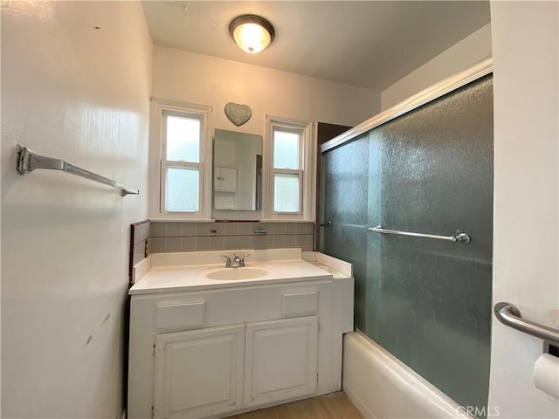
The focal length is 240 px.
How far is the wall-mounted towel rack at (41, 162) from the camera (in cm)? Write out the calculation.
Edges: (16, 151), (138, 194)
Real size ~ 28.3 cm
Apparent size = sqrt((138 - 16)**2 + (194 - 151)**2) = 129 px
Depth = focal length * real size / apparent size = 240 * 28.3 / 129 = 52.7 cm
